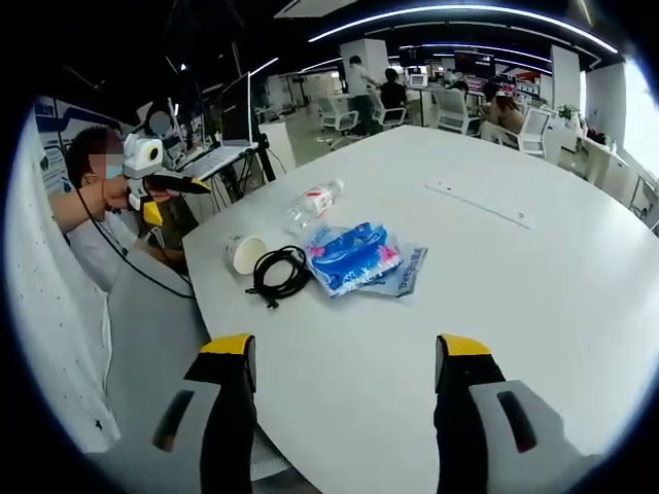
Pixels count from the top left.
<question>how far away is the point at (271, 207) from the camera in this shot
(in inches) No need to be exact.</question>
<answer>22 inches.</answer>
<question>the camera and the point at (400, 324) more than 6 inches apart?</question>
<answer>Yes.</answer>
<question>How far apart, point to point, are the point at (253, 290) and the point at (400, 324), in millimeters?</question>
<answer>232 millimeters.</answer>
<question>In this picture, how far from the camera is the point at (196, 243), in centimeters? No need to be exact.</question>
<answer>51 centimeters.</answer>
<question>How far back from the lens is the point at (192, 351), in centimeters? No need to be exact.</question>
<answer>27 centimeters.</answer>
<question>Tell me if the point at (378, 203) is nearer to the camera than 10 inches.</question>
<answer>No.</answer>
